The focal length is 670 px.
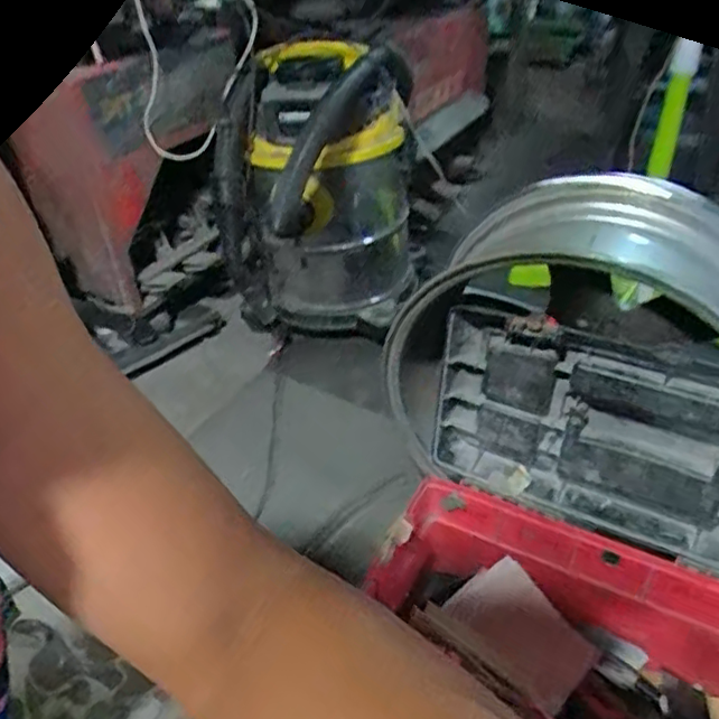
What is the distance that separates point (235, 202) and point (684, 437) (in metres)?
0.737

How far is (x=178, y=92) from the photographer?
1.113m

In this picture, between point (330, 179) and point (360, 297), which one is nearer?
point (330, 179)

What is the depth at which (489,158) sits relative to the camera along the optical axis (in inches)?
81.31

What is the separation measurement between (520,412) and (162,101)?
80.2 centimetres

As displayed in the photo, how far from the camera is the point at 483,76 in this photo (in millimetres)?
2247

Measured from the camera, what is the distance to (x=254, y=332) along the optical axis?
4.319 ft

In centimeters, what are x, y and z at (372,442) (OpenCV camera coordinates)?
(2.2, 14.2, 113.9)

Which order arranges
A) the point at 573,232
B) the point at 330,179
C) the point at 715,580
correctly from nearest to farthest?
the point at 715,580
the point at 573,232
the point at 330,179

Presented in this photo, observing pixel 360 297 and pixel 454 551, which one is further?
pixel 360 297

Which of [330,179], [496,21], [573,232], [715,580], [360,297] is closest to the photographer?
[715,580]

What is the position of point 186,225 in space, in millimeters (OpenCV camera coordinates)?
(-359, -278, 1392)

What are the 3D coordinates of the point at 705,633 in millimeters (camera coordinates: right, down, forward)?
(348, 276, 675)

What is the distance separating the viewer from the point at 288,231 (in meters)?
1.136

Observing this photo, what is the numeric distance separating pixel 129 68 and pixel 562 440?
0.870 meters

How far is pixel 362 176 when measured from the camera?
1234mm

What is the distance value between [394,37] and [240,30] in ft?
1.588

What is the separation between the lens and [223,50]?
1.110 metres

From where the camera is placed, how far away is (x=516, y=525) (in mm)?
736

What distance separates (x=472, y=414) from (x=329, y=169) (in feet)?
1.707

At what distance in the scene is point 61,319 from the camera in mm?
231

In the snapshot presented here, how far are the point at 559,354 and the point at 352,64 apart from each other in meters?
0.633

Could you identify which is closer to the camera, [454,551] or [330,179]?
[454,551]
